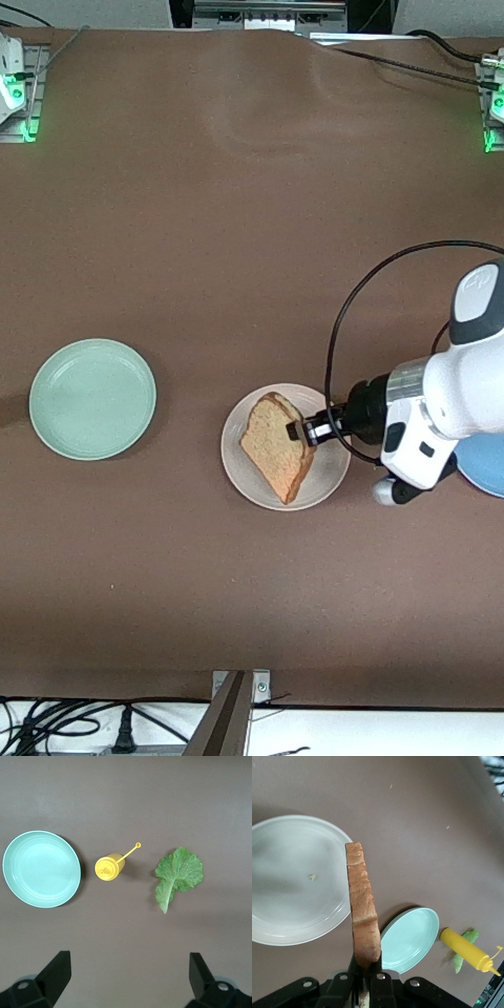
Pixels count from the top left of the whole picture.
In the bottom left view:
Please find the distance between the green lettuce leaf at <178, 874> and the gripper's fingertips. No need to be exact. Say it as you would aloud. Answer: three hundred eighty-two millimetres
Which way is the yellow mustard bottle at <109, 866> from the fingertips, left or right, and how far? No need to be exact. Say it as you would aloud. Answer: fifty-five millimetres left
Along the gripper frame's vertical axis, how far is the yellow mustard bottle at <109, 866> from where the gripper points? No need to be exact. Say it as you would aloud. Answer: sixty-four millimetres up
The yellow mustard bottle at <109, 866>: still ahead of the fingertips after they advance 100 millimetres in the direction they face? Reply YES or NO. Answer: YES
